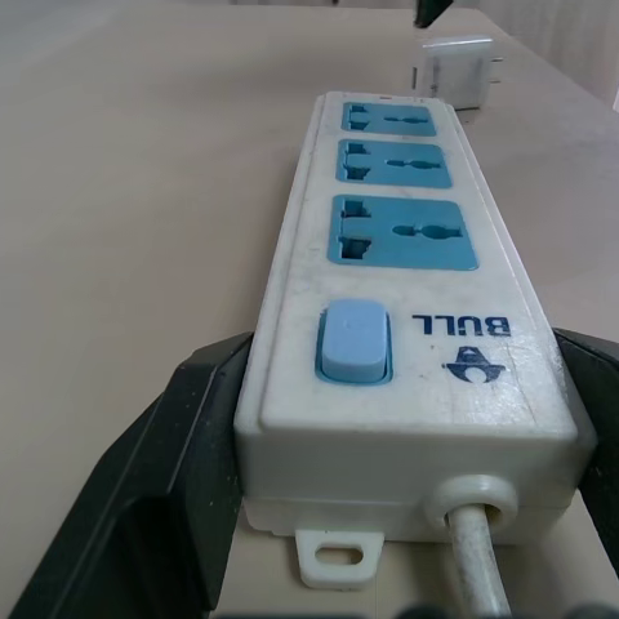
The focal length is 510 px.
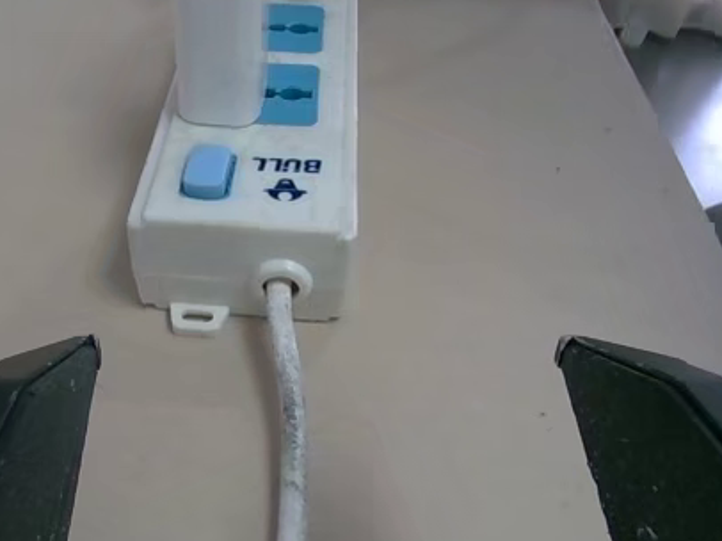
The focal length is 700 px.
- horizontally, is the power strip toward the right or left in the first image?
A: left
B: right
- B
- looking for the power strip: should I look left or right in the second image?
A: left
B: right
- A
